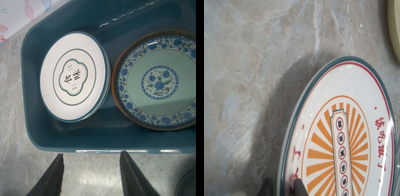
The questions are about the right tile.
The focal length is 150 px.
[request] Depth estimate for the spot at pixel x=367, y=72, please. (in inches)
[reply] Around 6.5 inches.
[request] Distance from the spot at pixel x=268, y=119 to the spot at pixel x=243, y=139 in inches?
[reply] Around 0.8 inches.
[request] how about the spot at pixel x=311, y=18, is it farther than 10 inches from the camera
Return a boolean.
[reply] False
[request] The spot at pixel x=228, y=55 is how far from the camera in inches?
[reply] Around 3.2 inches.
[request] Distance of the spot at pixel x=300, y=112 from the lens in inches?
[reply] Around 3.9 inches.
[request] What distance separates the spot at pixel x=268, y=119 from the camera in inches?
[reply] Around 3.8 inches.
